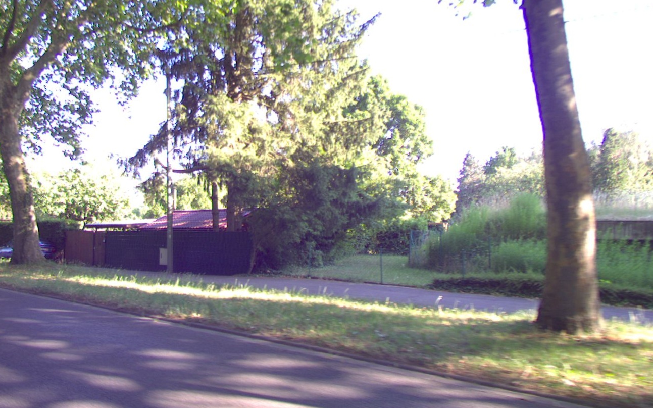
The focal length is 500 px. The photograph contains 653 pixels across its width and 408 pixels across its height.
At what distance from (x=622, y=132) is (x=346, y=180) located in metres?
58.3

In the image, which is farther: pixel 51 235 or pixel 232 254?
pixel 51 235

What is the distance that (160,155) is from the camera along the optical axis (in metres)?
21.4

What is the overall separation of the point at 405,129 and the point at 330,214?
21.6 metres

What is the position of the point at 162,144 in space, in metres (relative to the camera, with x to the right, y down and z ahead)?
(-6.81, -2.41, 20.26)

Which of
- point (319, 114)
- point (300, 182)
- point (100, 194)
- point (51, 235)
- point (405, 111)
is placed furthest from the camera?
point (405, 111)

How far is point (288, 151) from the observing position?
1806cm

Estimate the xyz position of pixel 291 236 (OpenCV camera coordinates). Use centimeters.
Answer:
(-128, 114, 1818)

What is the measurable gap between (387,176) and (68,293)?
16.8 m

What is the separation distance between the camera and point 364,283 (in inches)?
611

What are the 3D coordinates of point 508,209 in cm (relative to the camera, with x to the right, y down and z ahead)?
(698, 22, 2081)

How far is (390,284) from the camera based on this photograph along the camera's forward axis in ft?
50.9

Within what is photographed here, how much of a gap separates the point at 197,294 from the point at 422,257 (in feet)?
46.9

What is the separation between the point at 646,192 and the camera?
63654 mm

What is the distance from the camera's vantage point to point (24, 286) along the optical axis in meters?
10.7

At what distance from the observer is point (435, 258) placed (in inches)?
774

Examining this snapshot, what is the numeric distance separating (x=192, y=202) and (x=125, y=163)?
1612 inches

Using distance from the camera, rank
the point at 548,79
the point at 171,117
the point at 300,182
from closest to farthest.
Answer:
the point at 548,79
the point at 300,182
the point at 171,117

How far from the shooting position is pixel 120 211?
104ft

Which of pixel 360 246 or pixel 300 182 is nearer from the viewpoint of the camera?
pixel 300 182

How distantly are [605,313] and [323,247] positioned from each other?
17493 millimetres

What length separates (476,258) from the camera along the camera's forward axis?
18.6 metres

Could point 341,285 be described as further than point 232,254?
No
